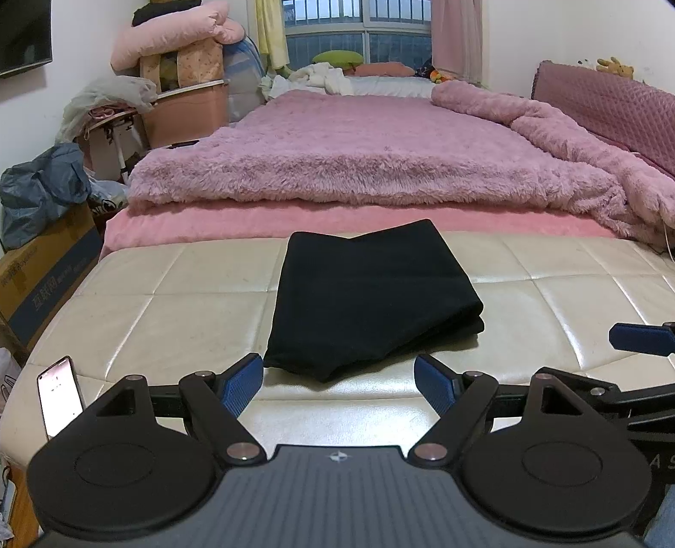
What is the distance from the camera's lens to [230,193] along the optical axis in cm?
56.9

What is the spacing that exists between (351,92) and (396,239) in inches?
78.69

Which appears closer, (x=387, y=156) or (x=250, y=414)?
(x=250, y=414)

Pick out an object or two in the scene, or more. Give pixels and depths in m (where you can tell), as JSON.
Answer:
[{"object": "cream bench", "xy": [165, 305], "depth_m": 0.376}, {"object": "black pants", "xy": [371, 297], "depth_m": 0.353}, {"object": "pink bed", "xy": [379, 139]}, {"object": "phone", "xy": [60, 397]}]

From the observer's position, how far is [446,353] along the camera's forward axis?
301 mm

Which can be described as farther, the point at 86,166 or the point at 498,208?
the point at 86,166

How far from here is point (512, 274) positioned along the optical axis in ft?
1.360

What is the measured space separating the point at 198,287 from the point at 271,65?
90.29 inches

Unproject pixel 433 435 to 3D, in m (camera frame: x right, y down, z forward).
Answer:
(0.022, 0.037, 0.064)

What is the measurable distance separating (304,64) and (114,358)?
2.805m

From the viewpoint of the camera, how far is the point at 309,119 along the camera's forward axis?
3.673 feet

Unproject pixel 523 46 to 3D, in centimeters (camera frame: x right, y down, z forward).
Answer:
(142.9, -176.7, 164.3)

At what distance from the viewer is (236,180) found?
1.858 feet

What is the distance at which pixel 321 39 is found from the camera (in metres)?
2.337

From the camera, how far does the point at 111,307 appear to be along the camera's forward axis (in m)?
0.376

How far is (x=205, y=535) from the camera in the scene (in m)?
0.034

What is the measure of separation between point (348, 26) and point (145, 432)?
3200 mm
